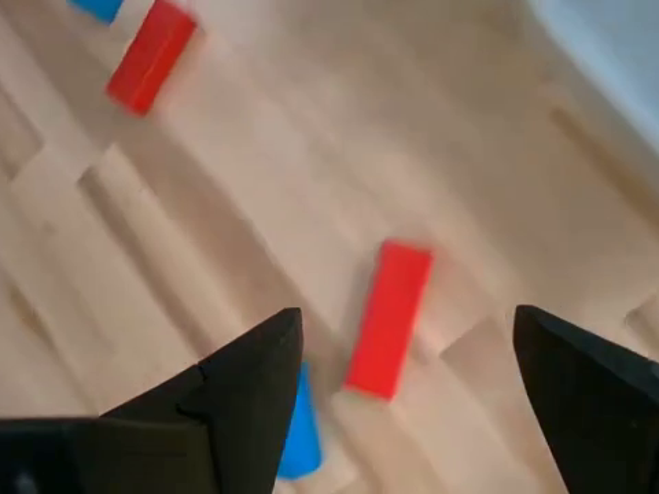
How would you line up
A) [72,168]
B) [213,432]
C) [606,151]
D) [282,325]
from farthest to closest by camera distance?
1. [72,168]
2. [606,151]
3. [282,325]
4. [213,432]

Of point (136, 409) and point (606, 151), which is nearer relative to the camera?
point (136, 409)

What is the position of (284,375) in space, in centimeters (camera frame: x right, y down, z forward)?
(-0.9, 2.6, 9.2)

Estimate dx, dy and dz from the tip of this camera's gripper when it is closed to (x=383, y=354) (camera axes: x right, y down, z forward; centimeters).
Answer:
(1.1, 4.3, 14.7)

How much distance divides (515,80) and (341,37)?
4.32 inches

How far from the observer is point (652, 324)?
224 mm

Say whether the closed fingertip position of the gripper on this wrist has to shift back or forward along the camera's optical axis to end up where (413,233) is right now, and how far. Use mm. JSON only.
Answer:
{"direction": "forward", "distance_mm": 157}

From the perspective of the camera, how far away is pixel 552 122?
240 millimetres

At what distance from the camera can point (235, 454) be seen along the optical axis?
2.75 inches

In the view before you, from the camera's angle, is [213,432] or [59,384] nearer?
[213,432]

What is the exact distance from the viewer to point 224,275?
30.3 cm

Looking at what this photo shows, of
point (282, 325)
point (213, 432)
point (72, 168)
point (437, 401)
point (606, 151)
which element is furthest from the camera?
point (72, 168)

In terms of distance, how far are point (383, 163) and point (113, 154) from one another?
7.75 inches

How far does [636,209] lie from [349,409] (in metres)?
0.203

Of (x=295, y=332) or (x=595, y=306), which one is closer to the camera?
(x=295, y=332)

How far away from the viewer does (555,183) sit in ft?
0.786

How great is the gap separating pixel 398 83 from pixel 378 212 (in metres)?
0.079

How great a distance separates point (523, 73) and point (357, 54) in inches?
3.94

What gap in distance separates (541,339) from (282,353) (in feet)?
0.172

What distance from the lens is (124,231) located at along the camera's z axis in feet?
1.077

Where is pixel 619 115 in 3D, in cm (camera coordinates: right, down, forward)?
(15.9, -7.2, 22.9)

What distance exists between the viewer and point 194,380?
0.234 ft

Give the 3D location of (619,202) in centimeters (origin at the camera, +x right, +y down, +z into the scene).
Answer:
(15.9, -2.5, 22.9)

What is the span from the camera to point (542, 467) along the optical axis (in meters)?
0.241

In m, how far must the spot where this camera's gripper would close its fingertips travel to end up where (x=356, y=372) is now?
0.160

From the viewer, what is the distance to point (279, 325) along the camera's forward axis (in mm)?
96

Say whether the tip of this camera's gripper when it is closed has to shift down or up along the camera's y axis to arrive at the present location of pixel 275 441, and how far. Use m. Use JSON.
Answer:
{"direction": "down", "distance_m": 0.019}
